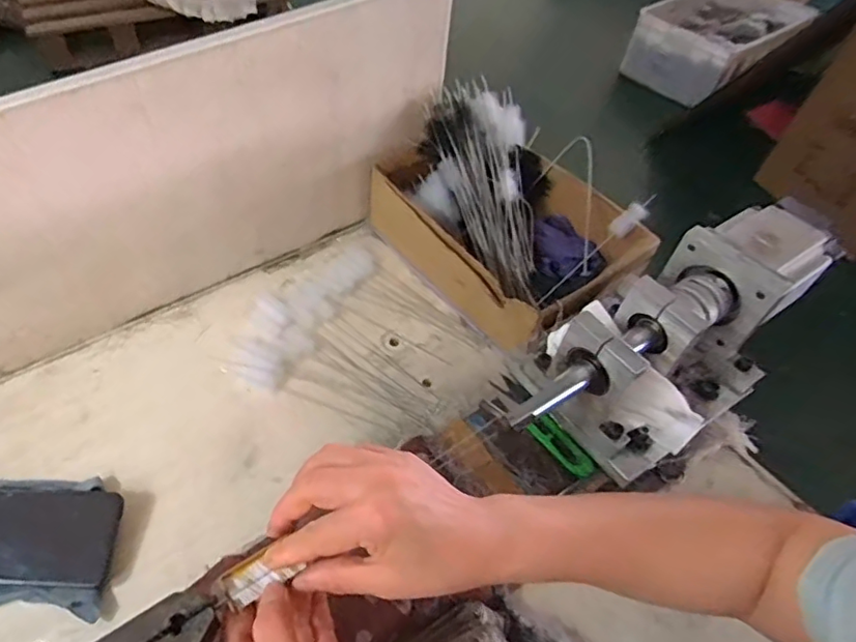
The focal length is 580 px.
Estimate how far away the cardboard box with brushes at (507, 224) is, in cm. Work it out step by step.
Endpoints: (442, 93), (632, 272)
Actual size ≈ 30.0 cm
Size in pixels = √((632 - 442)² + (272 - 93)²) = 261 px
Distance = focal length × actual size / size in pixels = 580 × 30.0 / 261 = 66.7 cm
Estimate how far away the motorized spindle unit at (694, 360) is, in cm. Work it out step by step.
Endpoints: (514, 422), (786, 199)
Actual size ≈ 30.6 cm
Size in pixels = √((786 - 514)² + (422 - 199)²) = 352 px
Distance = focal length × actual size / size in pixels = 580 × 30.6 / 352 = 50.4 cm
